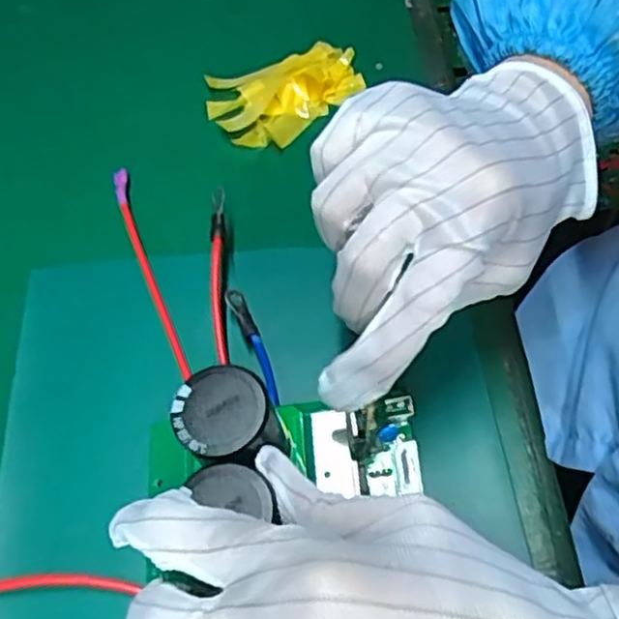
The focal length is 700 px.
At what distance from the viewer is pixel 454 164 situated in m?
0.241

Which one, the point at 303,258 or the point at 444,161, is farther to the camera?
the point at 303,258

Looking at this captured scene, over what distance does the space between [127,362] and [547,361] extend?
0.273 metres

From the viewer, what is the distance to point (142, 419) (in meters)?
0.338

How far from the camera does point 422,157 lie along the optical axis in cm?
24.6

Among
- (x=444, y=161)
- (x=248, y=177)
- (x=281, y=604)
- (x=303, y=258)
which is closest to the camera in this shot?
(x=281, y=604)

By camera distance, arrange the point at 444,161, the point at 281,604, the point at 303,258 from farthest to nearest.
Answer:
the point at 303,258 → the point at 444,161 → the point at 281,604

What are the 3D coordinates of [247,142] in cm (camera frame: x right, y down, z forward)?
(-3.3, -9.7, 41.4)

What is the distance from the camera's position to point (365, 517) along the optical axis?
22.3 cm

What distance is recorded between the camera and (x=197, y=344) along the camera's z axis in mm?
358

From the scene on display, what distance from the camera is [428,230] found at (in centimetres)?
24.2

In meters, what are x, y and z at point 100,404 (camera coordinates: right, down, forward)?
(-0.094, 0.044, 0.339)

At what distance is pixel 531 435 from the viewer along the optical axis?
0.317 metres

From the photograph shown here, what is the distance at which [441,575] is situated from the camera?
0.193m

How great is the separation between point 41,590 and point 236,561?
5.00 inches

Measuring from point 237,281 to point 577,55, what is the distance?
0.190 meters

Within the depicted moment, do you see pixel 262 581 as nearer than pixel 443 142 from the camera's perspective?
Yes

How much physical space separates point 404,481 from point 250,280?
0.134 m

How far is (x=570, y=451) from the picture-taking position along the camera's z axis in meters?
0.422

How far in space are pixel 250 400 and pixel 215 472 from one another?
27 millimetres

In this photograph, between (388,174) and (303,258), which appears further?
(303,258)

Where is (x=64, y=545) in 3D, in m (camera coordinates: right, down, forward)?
(-0.098, 0.096, 0.303)

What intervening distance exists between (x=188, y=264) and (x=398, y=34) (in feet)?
0.727
